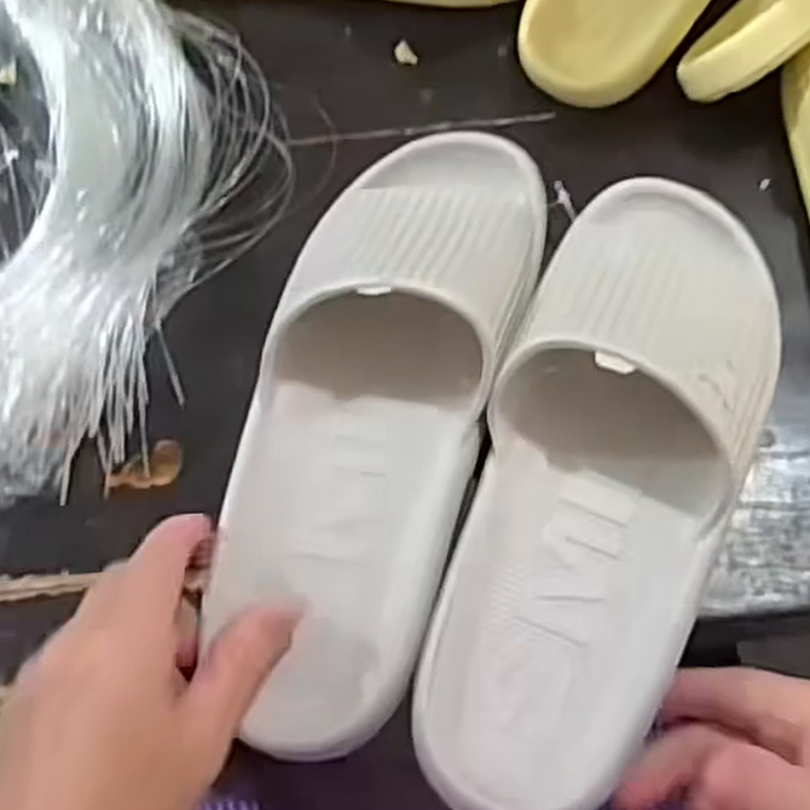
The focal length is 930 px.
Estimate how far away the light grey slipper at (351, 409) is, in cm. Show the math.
Edge pixels: (458, 131), (260, 753)
Physical span across the line of sight ≈ 26.6 cm
Span in the image = √((458 − 260)² + (753 − 131)²) = 653 px
Depth = focal length × physical span / span in the image = 930 × 26.6 / 653 = 37.9 cm
